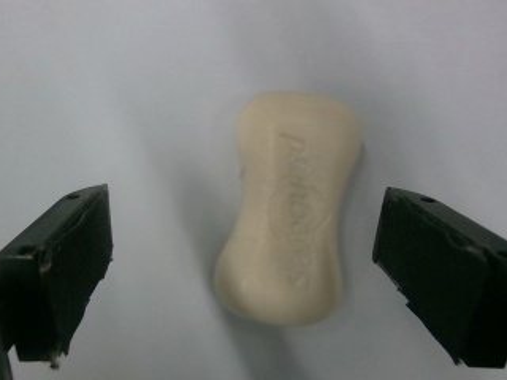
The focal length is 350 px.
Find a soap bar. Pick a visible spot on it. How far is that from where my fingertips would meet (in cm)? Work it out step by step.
Where the fingertips would meet: at (235, 209), depth ≈ 11.2 cm
Soap bar: at (278, 277), depth ≈ 13.0 cm
Ahead = object depth - fingertip depth = 13.0 - 11.2 = 1.8 cm
Right of the fingertips ≈ 1.7 cm
Down from the fingertips ≈ 2.7 cm
Straight-line distance = √(ahead² + right² + down²) = √(1.8² + 1.7² + 2.7²) = 3.7 cm
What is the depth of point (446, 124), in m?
0.160
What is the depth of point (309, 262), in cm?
12.9
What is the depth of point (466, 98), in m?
0.160
